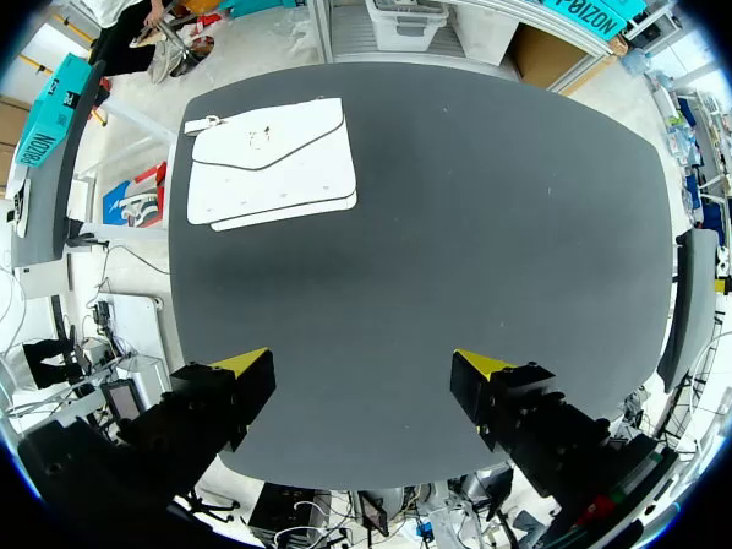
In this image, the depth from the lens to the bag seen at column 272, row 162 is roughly 24.6 cm.
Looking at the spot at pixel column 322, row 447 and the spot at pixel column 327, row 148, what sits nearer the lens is the spot at pixel column 327, row 148.
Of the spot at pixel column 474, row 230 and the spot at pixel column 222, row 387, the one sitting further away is the spot at pixel column 474, row 230.
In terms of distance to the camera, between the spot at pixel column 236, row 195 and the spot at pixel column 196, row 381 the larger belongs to the spot at pixel column 236, row 195.
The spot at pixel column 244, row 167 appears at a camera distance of 24.6 cm.
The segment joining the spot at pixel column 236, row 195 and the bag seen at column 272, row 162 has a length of 5.3 cm.
